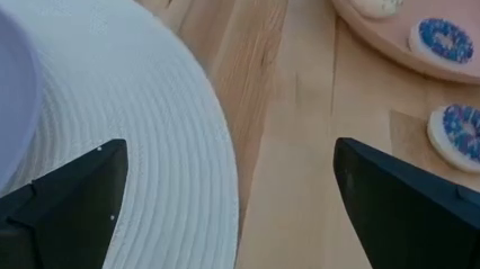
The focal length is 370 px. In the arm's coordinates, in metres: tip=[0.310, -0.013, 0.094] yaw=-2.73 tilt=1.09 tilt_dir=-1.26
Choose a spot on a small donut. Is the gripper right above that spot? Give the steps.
Small donut: pixel (467, 139)
Where the gripper would land: (187, 255)
Gap right in the picture ~ 0.177 m
Gap up in the picture ~ 0.075 m
Picture right, in the arm's axes = (cos(yaw), sin(yaw)) = (cos(-2.73), sin(-2.73)) = (-0.916, -0.400)
Picture up, in the arm's axes = (-sin(yaw), cos(yaw)) = (0.400, -0.916)
Move = gap right * picture right + gap up * picture up = 0.177 * (-0.916, -0.400) + 0.075 * (0.400, -0.916) = (-0.132, -0.140) m
Goal = tip + move = (0.310, -0.013) + (-0.132, -0.140) = (0.178, -0.153) m
Length of the move = sqrt((-0.132)**2 + (-0.140)**2) = 0.192 m
Lined up (within 0.02 m)? 0.192 >= 0.02, so no
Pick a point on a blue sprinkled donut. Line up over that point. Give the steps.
Blue sprinkled donut: pixel (444, 38)
Where the gripper would land: (187, 255)
Gap right in the picture ~ 0.198 m
Gap up in the picture ~ 0.166 m
Picture right, in the arm's axes = (cos(yaw), sin(yaw)) = (cos(-2.73), sin(-2.73)) = (-0.916, -0.400)
Picture up, in the arm's axes = (-sin(yaw), cos(yaw)) = (0.400, -0.916)
Move = gap right * picture right + gap up * picture up = 0.198 * (-0.916, -0.400) + 0.166 * (0.400, -0.916) = (-0.115, -0.231) m
Goal = tip + move = (0.310, -0.013) + (-0.115, -0.231) = (0.195, -0.244) m
Length of the move = sqrt((-0.115)**2 + (-0.231)**2) = 0.258 m
Lined up before moving (within 0.02 m)? 0.258 >= 0.02, so no
